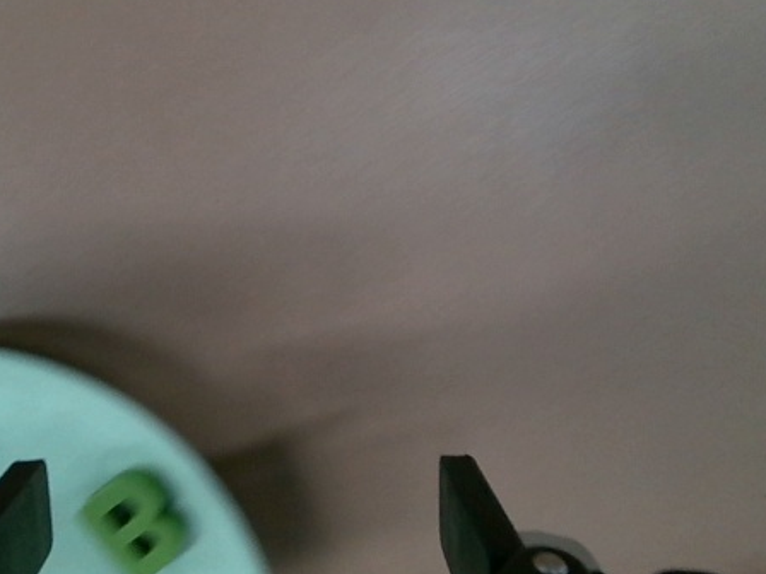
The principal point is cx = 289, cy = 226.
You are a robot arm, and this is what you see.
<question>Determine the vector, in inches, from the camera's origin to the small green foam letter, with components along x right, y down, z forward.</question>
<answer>(-1.9, 3.6, 8.1)</answer>
